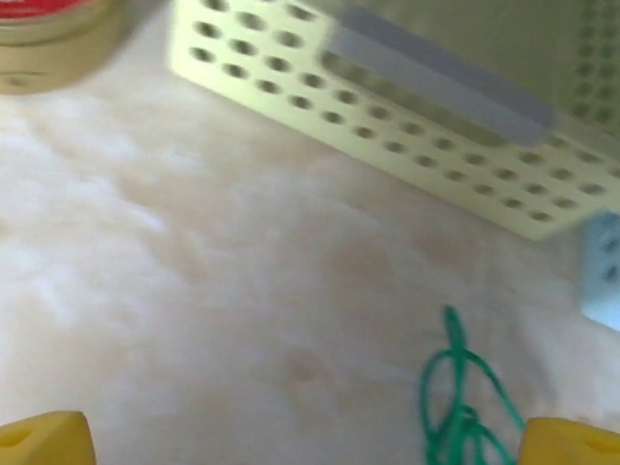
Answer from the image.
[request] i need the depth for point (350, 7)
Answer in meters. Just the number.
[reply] 0.179
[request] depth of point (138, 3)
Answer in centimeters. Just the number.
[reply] 25.6
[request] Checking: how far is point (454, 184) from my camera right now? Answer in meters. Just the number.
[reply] 0.251
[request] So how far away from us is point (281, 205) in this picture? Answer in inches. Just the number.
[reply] 9.5
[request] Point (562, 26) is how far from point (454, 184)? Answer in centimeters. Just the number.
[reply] 16.5
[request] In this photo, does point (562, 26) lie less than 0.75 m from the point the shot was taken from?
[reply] yes
